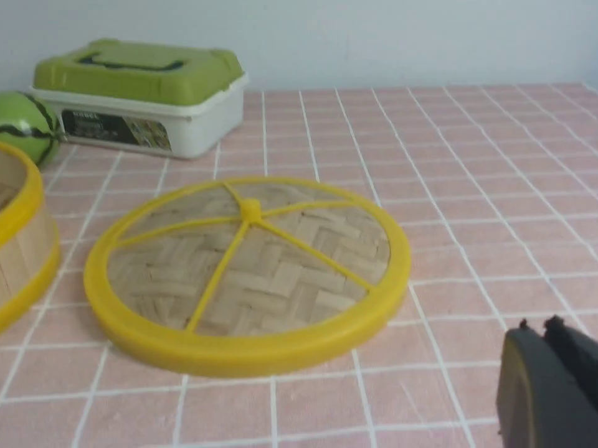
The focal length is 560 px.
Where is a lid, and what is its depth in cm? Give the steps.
Pixel: (170, 75)
Edges: (39, 63), (235, 80)
Span in the image = sqrt((235 - 39)^2 + (80 - 63)^2) = 197 px
Real span: about 19.2 cm
Distance = focal length * real span / span in the image = 560 * 19.2 / 197 = 54.6 cm
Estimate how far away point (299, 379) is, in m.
0.313
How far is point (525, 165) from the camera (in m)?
0.547
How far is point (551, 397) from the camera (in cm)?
8.6
